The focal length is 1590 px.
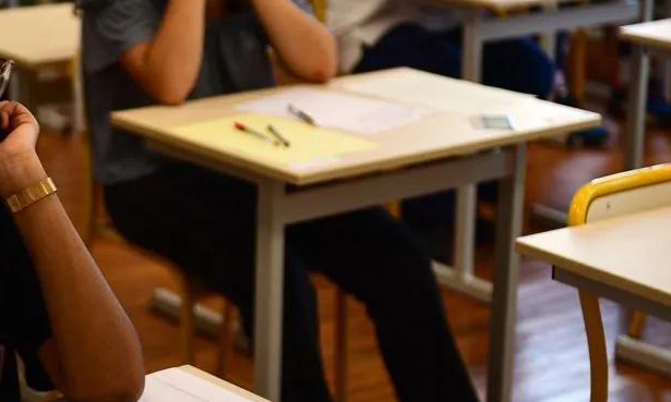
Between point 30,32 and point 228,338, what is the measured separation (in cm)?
101

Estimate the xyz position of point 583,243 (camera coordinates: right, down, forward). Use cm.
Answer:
(36, 6, 237)

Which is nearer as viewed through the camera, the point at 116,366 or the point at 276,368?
the point at 116,366

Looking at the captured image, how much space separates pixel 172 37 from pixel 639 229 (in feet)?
3.35

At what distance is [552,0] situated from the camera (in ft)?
13.3

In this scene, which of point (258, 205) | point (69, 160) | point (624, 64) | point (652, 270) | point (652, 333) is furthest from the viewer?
point (624, 64)

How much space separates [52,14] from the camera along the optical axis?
13.3ft

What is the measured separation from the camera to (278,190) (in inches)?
107

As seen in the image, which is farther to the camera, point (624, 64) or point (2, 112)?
point (624, 64)

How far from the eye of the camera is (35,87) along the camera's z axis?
4076 mm

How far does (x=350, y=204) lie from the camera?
2845 mm

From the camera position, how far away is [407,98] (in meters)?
3.19

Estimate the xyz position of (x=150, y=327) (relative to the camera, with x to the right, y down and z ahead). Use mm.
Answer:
(-447, 305, 3839)

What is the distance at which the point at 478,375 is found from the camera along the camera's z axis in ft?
12.0

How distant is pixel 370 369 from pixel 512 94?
0.78 m

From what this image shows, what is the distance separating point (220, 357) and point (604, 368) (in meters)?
1.03

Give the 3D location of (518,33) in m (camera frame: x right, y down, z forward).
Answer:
(0.47, -0.43, 4.11)

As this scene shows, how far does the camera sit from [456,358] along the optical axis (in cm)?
291

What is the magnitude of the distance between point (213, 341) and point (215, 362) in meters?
0.14

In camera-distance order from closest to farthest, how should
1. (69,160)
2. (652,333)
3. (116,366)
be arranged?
(116,366), (652,333), (69,160)

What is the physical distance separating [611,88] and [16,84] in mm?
2788

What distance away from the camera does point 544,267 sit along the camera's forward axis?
434 cm

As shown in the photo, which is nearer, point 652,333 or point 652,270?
point 652,270
